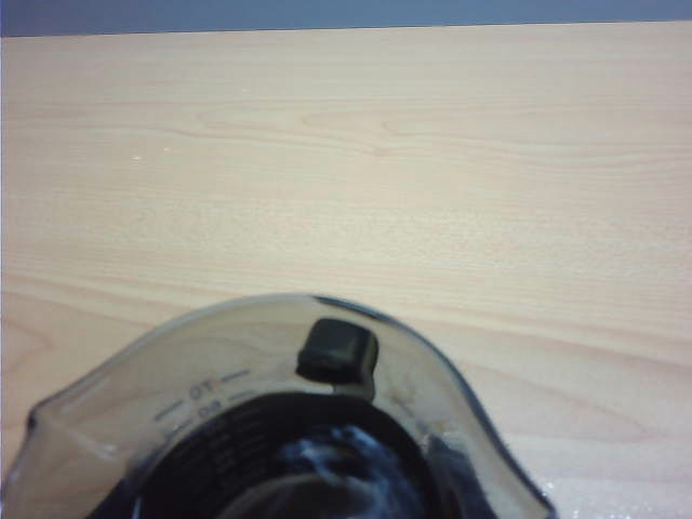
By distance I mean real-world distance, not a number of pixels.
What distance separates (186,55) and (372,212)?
0.28 meters

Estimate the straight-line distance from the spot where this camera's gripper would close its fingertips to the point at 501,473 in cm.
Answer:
5.3

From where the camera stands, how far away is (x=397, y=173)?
0.772 ft

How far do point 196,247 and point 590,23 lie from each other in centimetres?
37.3

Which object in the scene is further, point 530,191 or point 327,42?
point 327,42

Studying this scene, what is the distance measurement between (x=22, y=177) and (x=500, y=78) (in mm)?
285

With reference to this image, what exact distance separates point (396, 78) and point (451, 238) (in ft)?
0.60

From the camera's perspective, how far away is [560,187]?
21.6cm

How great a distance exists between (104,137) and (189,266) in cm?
14.9

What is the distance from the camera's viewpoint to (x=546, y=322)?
0.16m

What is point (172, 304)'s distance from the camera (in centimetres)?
17.4

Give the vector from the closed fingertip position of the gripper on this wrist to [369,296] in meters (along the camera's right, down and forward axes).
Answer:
(0.015, -0.024, 0.074)

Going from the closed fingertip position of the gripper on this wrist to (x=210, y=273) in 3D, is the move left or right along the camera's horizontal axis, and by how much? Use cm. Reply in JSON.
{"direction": "left", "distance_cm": 4.5}

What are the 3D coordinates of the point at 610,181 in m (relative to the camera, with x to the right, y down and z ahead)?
(0.114, -0.034, 0.217)

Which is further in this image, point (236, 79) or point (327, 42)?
point (327, 42)

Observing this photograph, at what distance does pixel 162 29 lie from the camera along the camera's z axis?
46.8cm

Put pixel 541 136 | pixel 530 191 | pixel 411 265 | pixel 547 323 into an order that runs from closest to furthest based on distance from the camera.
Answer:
1. pixel 547 323
2. pixel 411 265
3. pixel 530 191
4. pixel 541 136

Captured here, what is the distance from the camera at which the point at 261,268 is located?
0.19 metres

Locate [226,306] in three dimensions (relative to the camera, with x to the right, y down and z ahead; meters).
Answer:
(-0.044, 0.017, 0.171)

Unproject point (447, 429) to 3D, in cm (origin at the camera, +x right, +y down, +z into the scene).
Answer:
(1.7, 3.2, 9.1)

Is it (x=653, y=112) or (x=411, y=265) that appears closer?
(x=411, y=265)

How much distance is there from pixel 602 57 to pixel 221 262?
300 mm

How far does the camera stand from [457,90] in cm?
31.0

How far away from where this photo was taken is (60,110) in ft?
1.08

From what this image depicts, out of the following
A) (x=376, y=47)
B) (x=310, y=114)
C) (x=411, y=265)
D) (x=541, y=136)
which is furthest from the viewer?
(x=376, y=47)

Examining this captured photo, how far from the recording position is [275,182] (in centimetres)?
23.7
